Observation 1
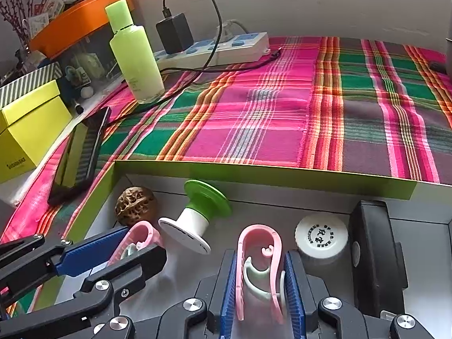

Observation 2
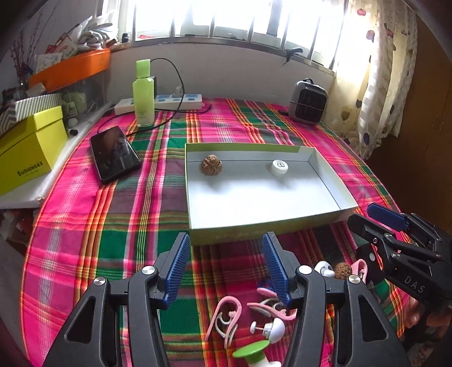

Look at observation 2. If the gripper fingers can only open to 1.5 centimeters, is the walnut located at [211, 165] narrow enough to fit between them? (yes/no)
no
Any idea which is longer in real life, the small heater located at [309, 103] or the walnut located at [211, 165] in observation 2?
the small heater
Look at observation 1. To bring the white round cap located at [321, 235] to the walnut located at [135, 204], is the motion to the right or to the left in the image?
left
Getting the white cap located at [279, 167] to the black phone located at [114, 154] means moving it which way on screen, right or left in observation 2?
left
